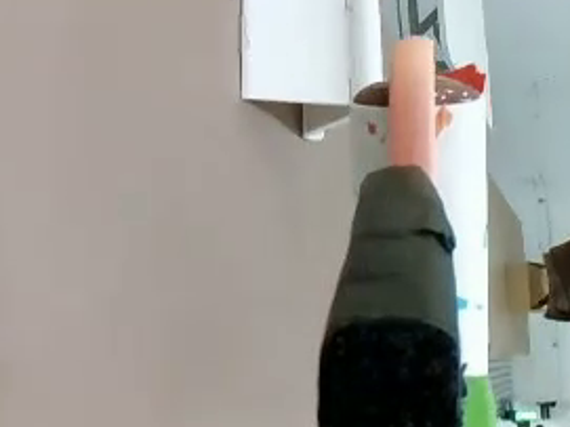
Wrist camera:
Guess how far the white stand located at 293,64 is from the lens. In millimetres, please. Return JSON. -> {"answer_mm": 577}
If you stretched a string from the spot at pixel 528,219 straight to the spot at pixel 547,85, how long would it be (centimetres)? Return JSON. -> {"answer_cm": 82.3}
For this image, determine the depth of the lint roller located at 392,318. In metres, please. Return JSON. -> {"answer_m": 0.095}
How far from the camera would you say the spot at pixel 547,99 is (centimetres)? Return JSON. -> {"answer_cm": 420.9}
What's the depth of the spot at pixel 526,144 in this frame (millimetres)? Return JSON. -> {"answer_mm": 4214}
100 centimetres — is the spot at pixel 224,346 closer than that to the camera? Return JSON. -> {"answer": true}
